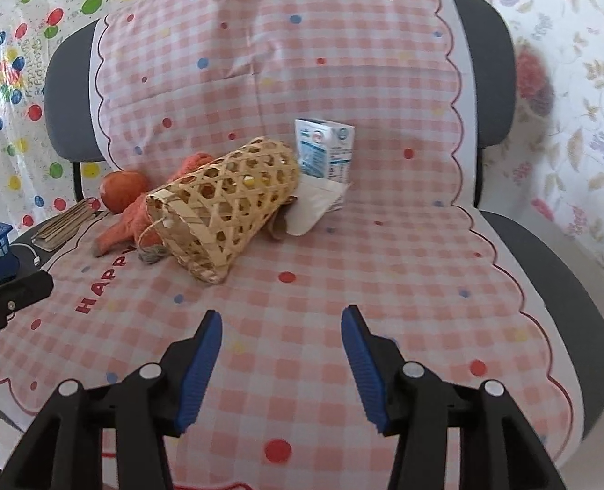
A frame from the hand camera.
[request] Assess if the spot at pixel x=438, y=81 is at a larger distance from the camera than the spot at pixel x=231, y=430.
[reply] yes
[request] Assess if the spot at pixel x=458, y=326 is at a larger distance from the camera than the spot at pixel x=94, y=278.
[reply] no
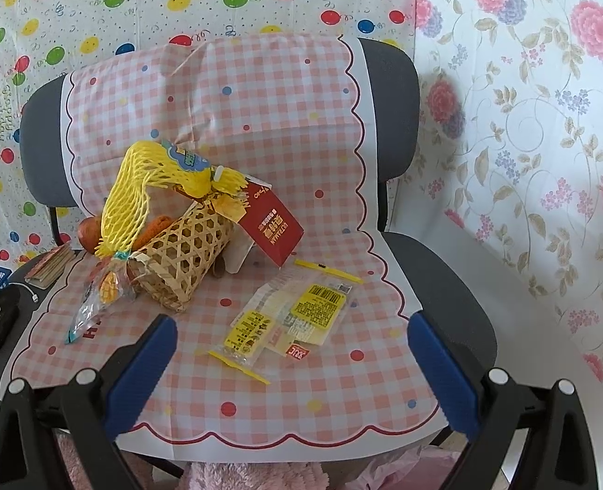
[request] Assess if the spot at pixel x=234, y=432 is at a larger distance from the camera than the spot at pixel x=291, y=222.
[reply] no
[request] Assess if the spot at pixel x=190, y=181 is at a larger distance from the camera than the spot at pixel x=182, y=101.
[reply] no
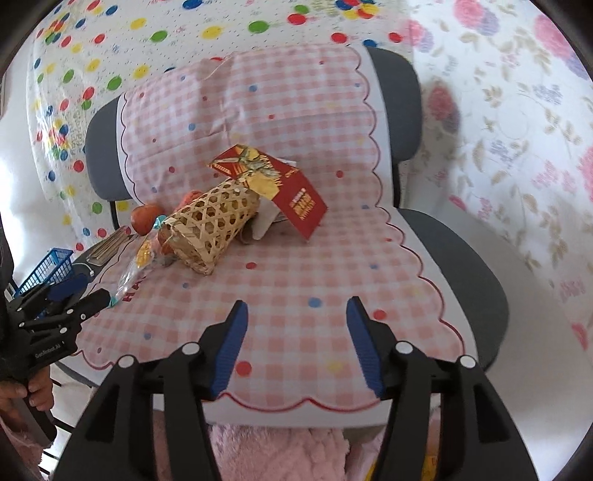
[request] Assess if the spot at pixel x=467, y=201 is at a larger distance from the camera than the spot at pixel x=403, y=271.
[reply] yes
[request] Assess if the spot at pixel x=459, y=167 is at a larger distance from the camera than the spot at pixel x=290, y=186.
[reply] yes
